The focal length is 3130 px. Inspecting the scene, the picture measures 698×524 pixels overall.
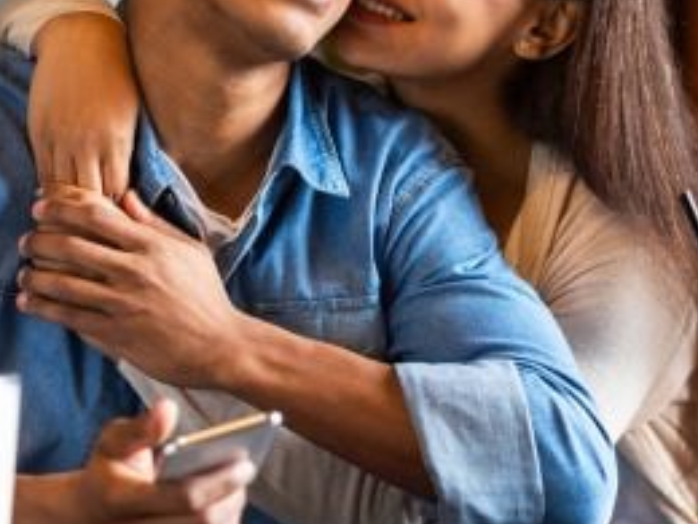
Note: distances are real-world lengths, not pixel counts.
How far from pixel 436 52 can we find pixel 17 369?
1.46 feet

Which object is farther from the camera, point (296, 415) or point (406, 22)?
point (406, 22)

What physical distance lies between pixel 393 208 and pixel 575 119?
0.86 ft

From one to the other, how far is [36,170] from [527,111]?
0.48 m

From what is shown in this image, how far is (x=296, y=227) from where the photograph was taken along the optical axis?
221 centimetres

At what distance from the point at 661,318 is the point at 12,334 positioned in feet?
1.68

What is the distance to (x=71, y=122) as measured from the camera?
2153 mm

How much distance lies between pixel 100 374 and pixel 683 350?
48cm

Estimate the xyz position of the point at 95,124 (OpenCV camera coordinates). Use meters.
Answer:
(-0.17, -0.09, 2.15)

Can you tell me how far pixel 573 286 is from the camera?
7.72ft

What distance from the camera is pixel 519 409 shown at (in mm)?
2025

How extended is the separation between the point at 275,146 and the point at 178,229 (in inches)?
5.1

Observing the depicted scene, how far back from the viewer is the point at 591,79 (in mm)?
2399

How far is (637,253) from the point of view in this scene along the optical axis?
2.36 meters

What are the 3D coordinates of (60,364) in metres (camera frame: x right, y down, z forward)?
(-0.20, 0.07, 2.16)

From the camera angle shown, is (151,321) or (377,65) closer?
(151,321)

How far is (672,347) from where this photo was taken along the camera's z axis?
2.37 m

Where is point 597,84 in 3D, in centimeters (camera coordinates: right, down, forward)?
(19, -14, 240)

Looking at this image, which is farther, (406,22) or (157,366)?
(406,22)

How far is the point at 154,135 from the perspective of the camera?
223cm

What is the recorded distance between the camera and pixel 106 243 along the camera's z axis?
2.04 metres
